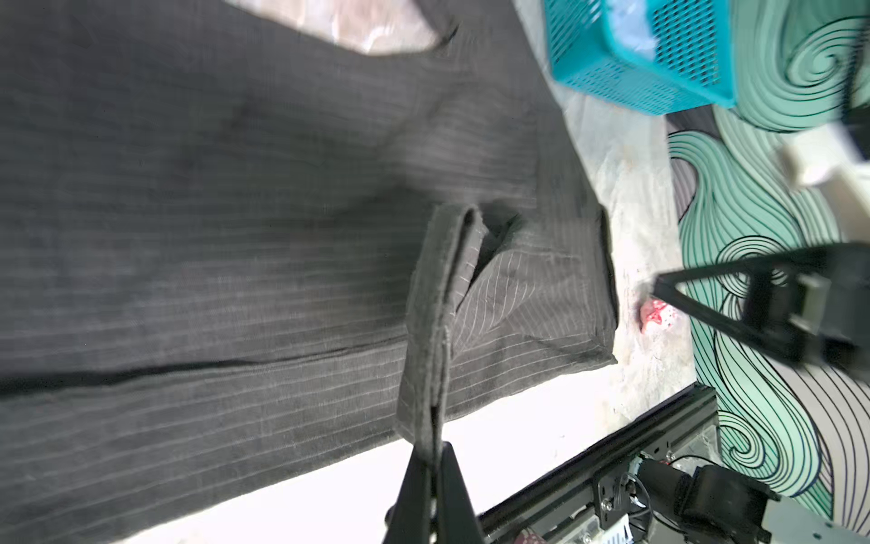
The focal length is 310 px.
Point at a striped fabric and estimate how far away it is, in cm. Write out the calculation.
Pixel: (231, 165)
Edges: (307, 36), (307, 470)
Size in pixels = 470 − 36 = 434 px
Actual size ≈ 35.5 cm
Distance = focal length × actual size ÷ size in pixels = 310 × 35.5 ÷ 434 = 25.4 cm
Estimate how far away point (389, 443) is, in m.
0.295
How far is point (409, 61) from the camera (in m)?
0.331
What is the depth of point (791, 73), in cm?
49.8
